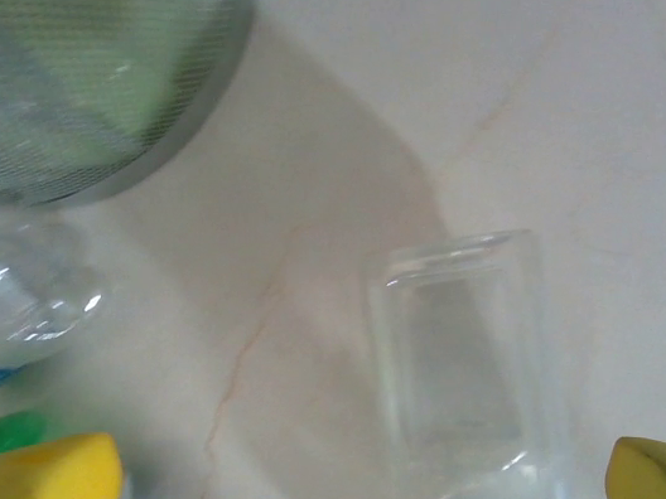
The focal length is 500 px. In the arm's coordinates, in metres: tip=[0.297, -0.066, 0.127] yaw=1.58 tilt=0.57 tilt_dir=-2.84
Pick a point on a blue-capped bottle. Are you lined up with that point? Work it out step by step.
Blue-capped bottle: at (27, 289)
Going straight down, the gripper lands at: (411, 386)
Offset right in the picture ≈ -0.151 m
Offset up in the picture ≈ 0.037 m
Picture right, in the arm's axes = (cos(yaw), sin(yaw)) = (cos(1.58), sin(1.58)) = (-0.009, 1.000)
Picture up, in the arm's axes = (-sin(yaw), cos(yaw)) = (-1.000, -0.009)
Move = offset right × picture right + offset up × picture up = -0.151 × (-0.009, 1.000) + 0.037 × (-1.000, -0.009) = (-0.036, -0.151) m
Goal = tip + move = (0.297, -0.066) + (-0.036, -0.151) = (0.261, -0.217) m
Distance to move = √((-0.036)² + (-0.151)²) = 0.155 m
Lined up (within 0.02 m)? 0.155 ≥ 0.02, so no
